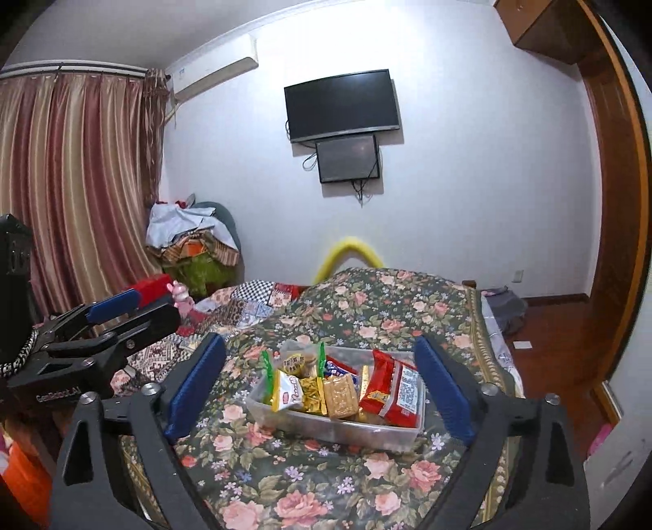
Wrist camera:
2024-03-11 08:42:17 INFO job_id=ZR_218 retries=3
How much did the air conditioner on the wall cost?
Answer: Can't tell its cost from the photo.
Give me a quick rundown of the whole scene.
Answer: It's a bedroom with a bed under a floral cover, and a clear plastic tub of packaged snacks sits on it. A black screen with a smaller dark panel below it is mounted on the pale wall, with striped curtains to the left and a brown wooden doorway to the right. Black gripper arms with blue pads reach in from the bottom and left.
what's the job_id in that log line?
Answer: The job_id is ZR_218.
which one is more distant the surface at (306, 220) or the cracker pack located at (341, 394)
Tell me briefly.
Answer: The surface at (306, 220).
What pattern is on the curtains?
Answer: Vertical stripes
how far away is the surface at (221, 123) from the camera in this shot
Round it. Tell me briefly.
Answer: 1.7 m, roughly.
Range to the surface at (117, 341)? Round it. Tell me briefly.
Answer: 0.1 m from the camera.
